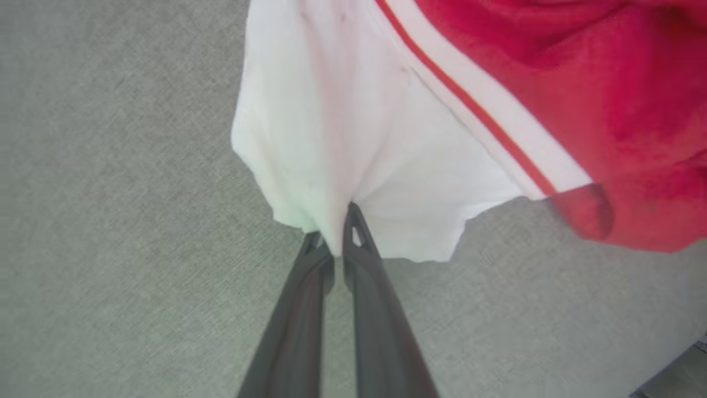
Q1. How far away from the viewer does the spot at 94,23 sit in mm? Leave out the unit.
A1. 127

Q2. What is the distance between the camera and the spot at 260,207 in mm? Leave out the unit.
A2. 131

Q3. Tell me the distance between the camera and the spot at 548,238. I need it in mm. Leave out the unit.
A3. 128

Q4. camera to the spot at 127,306 distance pls
I need it in mm. Leave out the unit.
A4. 144

Q5. How far from the spot at 179,273 is the spot at 478,165 in mm? Leave out the unit.
A5. 156

Q6. distance from the spot at 396,114 to the spot at 127,306 in mm? Leave out the unit.
A6. 175

Q7. Can you tell how far the spot at 179,273 is from the camera in mm? Leave out the unit.
A7. 139

Q8. How far does the camera sit from the spot at 478,165 in mm? Leave out the unit.
A8. 119

